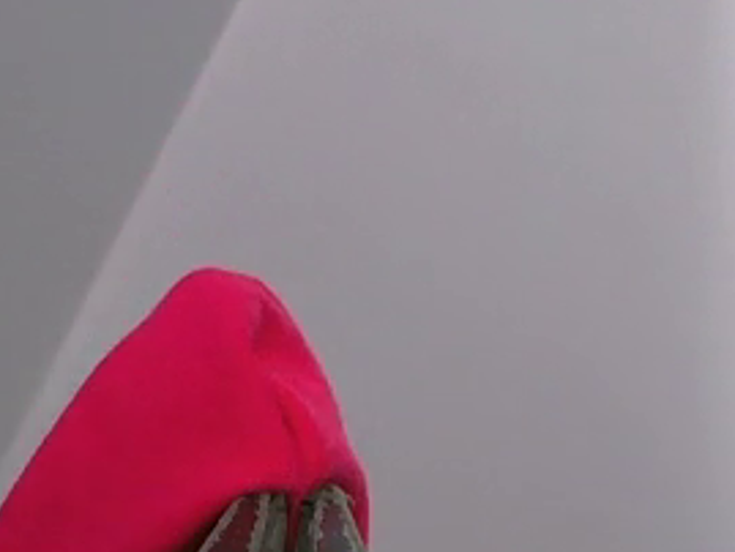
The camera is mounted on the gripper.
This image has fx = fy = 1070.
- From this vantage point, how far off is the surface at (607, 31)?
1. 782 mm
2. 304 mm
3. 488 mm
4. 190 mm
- 1
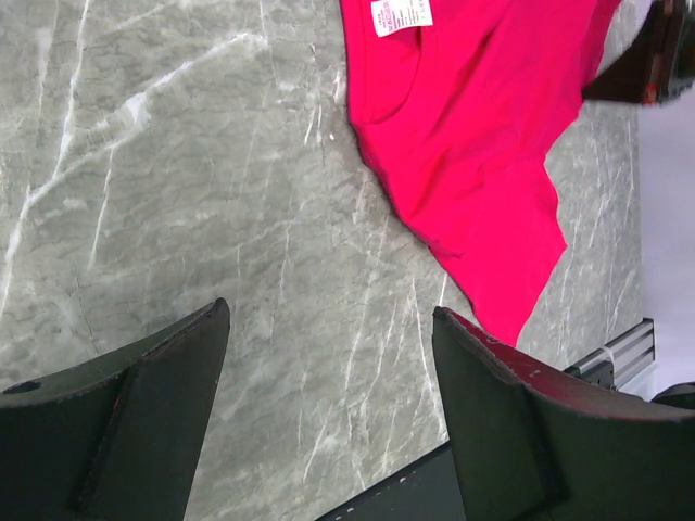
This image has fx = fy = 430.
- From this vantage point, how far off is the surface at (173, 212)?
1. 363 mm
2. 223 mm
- 2
